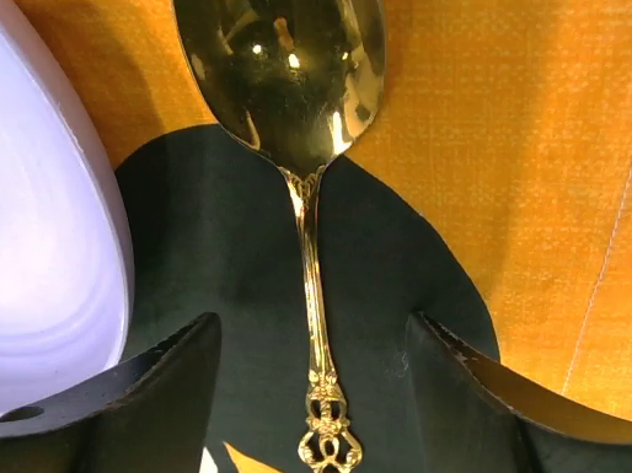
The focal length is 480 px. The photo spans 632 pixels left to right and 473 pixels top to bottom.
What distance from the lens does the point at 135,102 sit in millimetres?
126

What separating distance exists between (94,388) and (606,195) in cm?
11.8

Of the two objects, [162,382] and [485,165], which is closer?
[162,382]

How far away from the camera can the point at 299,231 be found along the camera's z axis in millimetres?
135

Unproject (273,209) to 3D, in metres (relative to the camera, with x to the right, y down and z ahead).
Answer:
(-0.012, -0.007, 0.135)

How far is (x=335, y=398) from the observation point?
0.566 ft

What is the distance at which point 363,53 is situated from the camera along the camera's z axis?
0.101 m

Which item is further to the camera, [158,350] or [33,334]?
[33,334]

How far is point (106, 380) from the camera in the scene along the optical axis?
0.091 metres

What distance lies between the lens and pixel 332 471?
0.652 ft

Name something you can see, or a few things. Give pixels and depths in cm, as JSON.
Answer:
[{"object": "ornate gold metal spoon", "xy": [303, 235], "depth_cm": 13.5}]

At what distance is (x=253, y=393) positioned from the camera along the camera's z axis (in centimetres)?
18.3

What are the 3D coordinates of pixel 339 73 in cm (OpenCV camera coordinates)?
(0.5, -3.5, 10.3)

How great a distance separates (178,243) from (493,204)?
0.303 ft

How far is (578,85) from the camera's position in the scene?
0.101 metres

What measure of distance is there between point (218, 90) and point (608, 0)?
81mm

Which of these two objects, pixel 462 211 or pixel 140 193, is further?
pixel 140 193

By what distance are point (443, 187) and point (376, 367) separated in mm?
71
